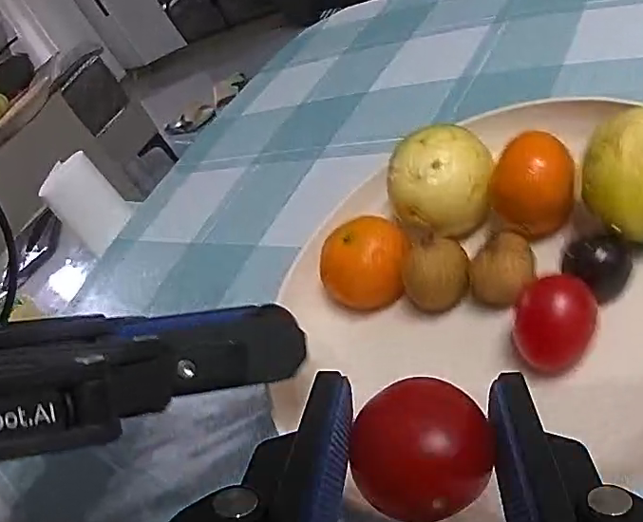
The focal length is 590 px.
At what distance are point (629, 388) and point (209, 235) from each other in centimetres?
29.5

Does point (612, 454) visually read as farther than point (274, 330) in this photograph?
No

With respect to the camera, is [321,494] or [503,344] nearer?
[321,494]

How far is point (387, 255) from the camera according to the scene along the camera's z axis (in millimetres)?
236

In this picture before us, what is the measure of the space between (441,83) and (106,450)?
307 millimetres

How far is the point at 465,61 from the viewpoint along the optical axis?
37.5 cm

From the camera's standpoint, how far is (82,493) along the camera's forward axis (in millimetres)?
283

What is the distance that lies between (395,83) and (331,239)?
0.669ft

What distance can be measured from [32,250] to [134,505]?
724mm

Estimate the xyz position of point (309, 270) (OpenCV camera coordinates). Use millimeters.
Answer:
(-6, 4, 264)

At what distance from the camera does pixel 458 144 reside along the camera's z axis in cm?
23.1

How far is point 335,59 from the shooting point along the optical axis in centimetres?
50.4

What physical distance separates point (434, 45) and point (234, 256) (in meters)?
0.222

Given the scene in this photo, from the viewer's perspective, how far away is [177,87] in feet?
8.909

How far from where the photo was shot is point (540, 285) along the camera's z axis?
0.176 metres

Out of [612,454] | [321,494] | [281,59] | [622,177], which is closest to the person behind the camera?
[321,494]

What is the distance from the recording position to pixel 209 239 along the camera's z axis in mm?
390

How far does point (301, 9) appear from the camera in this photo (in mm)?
2368

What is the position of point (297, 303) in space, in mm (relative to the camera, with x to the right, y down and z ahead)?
(-10, 18, 255)

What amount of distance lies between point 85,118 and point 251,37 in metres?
1.311

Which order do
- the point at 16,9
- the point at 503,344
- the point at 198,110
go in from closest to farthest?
the point at 503,344 → the point at 198,110 → the point at 16,9

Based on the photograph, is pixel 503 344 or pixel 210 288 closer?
pixel 503 344

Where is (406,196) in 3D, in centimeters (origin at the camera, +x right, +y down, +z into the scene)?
(3.5, -2.6, 23.5)
